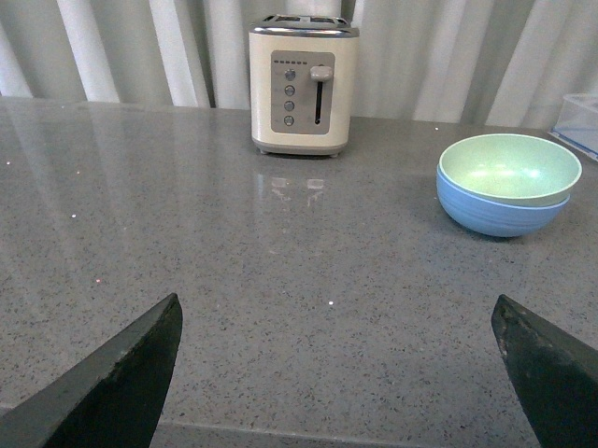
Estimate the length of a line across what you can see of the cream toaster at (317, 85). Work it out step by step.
Real size ~ 14.1 cm
Edge pixels: (251, 83), (353, 87)
Apparent size = sqrt((353 - 251)**2 + (87 - 83)**2) = 102 px
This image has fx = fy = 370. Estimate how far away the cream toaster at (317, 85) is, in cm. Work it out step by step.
Distance from the camera = focal length * real size / apparent size = 370 * 14.1 / 102 = 51.1 cm
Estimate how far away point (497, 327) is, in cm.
9.8
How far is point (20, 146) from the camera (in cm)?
58.4
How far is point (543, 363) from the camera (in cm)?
8.1
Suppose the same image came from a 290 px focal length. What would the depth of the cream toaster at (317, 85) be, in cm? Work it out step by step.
Distance from the camera = focal length * real size / apparent size = 290 * 14.1 / 102 = 40.1 cm
